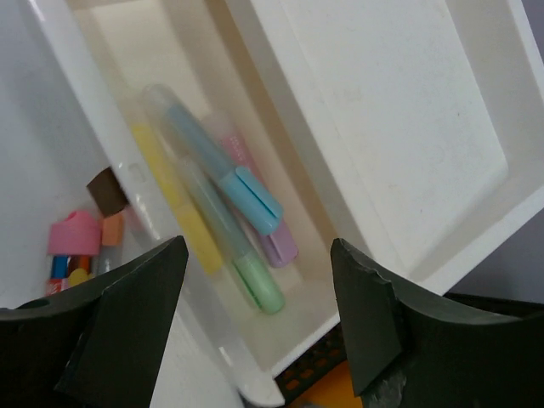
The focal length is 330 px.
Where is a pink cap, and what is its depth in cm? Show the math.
Location: (74, 235)
Endpoints: (50, 232), (101, 233)
Size in pixels = sqrt((101 - 50)**2 + (233 - 232)**2) = 51 px
Actual size ~ 4.4 cm
Distance from the camera = focal length * actual size / size in pixels = 330 * 4.4 / 51 = 28.5 cm
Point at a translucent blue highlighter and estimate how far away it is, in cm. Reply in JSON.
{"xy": [248, 195], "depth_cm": 21.9}
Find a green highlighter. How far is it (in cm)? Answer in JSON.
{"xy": [250, 267], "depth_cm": 23.0}
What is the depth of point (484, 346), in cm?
4.6
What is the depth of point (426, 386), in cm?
6.3
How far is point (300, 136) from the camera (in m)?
0.18
